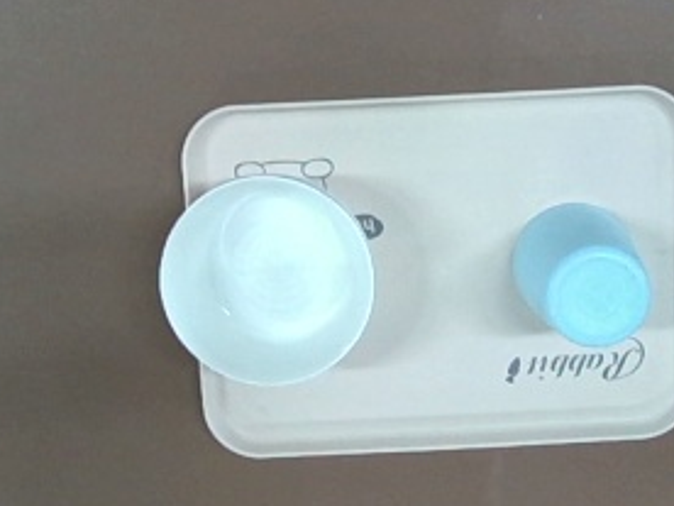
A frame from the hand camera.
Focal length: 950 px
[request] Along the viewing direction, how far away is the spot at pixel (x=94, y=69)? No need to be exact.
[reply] Around 22 in.
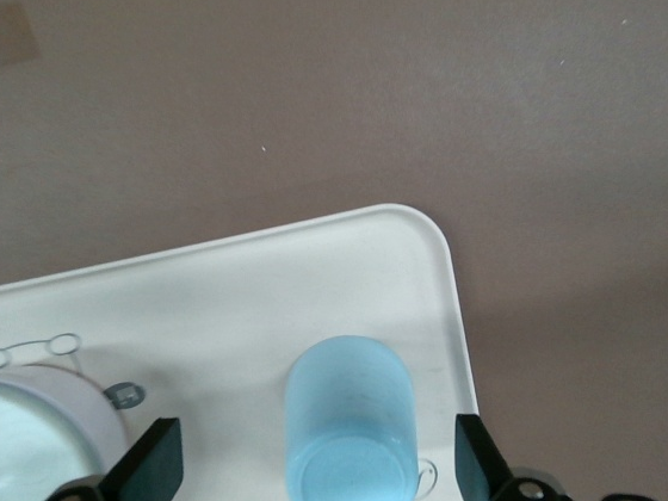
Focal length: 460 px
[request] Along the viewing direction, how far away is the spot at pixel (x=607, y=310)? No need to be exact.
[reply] Around 10 in.
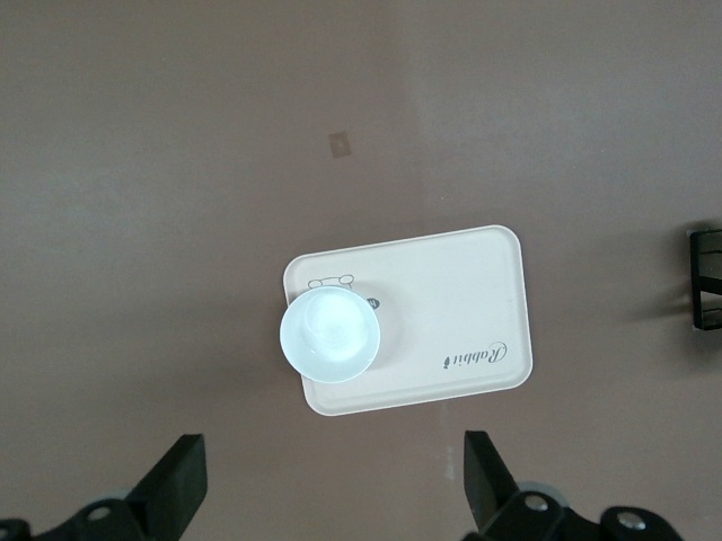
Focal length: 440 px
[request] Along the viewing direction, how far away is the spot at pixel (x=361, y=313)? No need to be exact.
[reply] Around 22 in.
